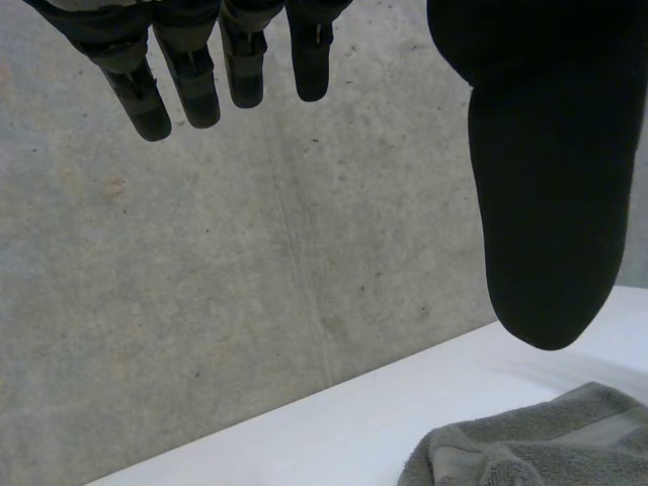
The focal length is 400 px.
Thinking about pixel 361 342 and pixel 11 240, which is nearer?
pixel 11 240

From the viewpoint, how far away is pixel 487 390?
57.7cm

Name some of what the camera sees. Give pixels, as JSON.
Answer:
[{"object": "towel", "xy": [537, 446]}]

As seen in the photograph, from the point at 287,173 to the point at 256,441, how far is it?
0.424 metres

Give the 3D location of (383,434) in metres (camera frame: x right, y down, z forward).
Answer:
(0.078, 0.252, 0.528)

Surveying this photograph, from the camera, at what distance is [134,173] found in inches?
23.44

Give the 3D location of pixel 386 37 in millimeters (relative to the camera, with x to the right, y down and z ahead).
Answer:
(113, -384, 727)

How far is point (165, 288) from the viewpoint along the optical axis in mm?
613

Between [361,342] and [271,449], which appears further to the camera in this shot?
[361,342]

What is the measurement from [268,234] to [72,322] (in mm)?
317

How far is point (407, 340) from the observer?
756 mm

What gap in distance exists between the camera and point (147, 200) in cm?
60.2

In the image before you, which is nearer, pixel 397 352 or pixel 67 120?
pixel 67 120

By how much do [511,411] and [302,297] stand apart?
1.185ft

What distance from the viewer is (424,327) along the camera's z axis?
0.768 m

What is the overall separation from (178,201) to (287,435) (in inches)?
15.38

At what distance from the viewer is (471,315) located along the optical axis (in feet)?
2.635

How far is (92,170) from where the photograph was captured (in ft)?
1.892
